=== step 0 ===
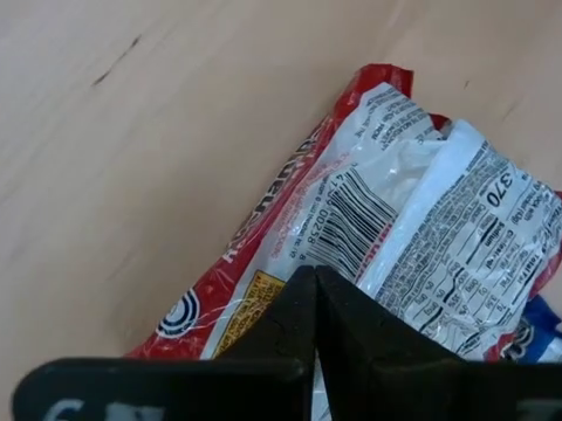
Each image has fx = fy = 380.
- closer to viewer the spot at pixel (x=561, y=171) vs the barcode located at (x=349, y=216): the barcode located at (x=349, y=216)
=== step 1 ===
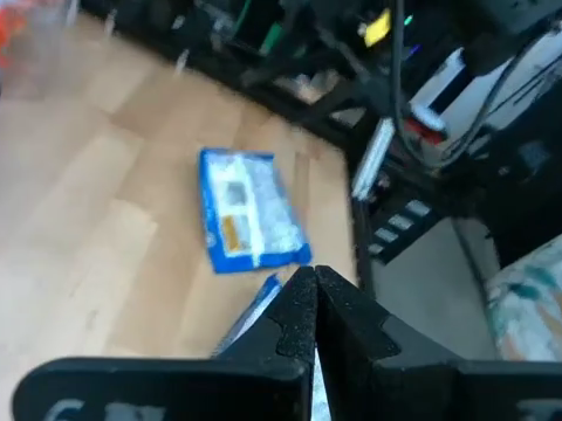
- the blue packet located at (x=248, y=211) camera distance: 0.393 meters
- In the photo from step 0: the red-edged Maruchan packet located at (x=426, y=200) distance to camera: 0.104 meters
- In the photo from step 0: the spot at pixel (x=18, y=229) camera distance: 0.098 meters
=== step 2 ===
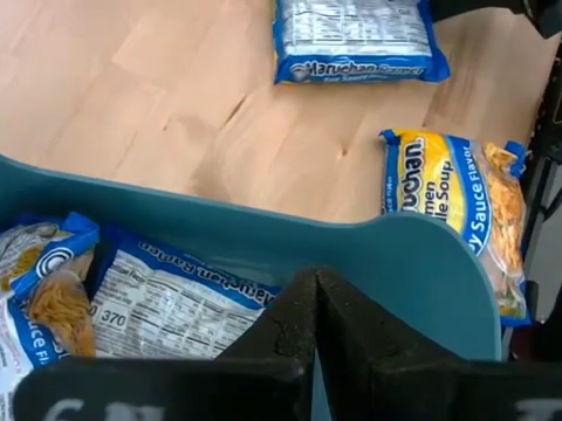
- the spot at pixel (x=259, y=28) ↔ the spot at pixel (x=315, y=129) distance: 0.095 meters
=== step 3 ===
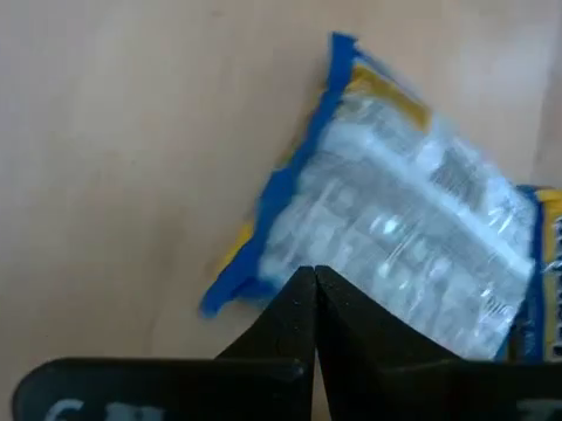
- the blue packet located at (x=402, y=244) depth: 0.135 meters
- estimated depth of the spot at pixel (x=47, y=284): 0.122 meters
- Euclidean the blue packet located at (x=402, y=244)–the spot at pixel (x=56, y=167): 0.121 meters
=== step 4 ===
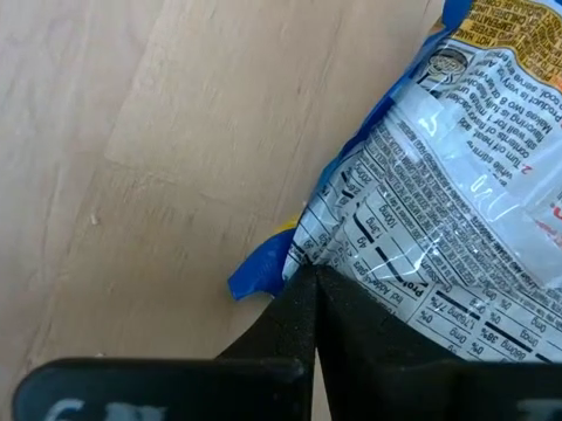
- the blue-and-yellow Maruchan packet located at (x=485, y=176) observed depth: 0.104 meters
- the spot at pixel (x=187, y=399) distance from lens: 0.036 meters
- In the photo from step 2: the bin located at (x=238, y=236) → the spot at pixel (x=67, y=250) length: 0.088 meters
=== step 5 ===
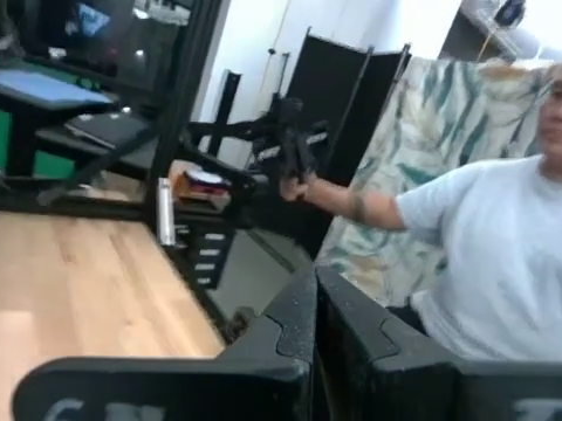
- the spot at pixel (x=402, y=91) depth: 2.631 meters
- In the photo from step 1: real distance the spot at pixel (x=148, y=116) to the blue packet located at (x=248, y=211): 0.181 meters
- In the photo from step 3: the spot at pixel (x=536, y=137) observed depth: 0.234 meters
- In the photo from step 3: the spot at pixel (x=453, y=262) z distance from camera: 0.143 meters
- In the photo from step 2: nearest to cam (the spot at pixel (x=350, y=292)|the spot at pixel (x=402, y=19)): the spot at pixel (x=350, y=292)
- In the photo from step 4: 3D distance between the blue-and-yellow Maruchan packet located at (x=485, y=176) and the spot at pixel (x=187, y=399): 0.098 meters
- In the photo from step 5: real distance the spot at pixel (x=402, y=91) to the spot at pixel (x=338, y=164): 0.775 meters
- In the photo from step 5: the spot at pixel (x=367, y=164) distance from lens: 2.769 meters
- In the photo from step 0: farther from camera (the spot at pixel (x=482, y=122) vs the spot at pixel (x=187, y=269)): the spot at pixel (x=482, y=122)
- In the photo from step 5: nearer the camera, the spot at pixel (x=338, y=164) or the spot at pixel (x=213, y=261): the spot at pixel (x=213, y=261)
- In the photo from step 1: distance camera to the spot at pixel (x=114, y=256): 0.313 meters
